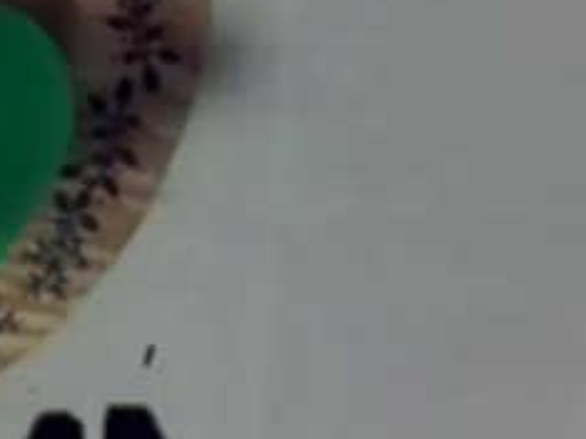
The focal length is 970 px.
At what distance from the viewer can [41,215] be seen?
0.298m

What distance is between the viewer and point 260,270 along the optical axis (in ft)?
1.142

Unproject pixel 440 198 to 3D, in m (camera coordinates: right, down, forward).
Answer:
(0.057, -0.008, 0.377)

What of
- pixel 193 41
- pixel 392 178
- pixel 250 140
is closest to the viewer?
pixel 193 41

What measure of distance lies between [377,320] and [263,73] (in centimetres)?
11.0

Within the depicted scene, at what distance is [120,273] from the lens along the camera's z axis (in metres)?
0.324

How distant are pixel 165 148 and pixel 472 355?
0.170 metres

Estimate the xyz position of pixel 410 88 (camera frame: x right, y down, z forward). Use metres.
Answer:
(0.044, -0.048, 0.358)

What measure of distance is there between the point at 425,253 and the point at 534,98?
3.08 inches

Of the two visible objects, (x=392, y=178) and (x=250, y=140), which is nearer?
(x=250, y=140)

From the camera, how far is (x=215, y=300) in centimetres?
34.3

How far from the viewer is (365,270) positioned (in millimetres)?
368

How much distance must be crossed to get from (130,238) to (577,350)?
0.224 m

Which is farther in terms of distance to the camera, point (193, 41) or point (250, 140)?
point (250, 140)

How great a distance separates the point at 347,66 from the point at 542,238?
123mm

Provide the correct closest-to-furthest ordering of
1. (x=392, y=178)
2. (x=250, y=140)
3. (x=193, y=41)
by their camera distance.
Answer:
1. (x=193, y=41)
2. (x=250, y=140)
3. (x=392, y=178)

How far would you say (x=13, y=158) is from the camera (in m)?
0.248

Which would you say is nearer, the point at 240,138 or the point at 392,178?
the point at 240,138

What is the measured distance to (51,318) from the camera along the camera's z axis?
0.305 metres

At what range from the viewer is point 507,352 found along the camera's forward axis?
413 millimetres

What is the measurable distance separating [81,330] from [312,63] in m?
0.122

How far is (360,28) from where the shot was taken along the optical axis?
34.3 cm

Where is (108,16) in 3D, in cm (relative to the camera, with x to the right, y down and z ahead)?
(-5.7, -6.4, 29.5)
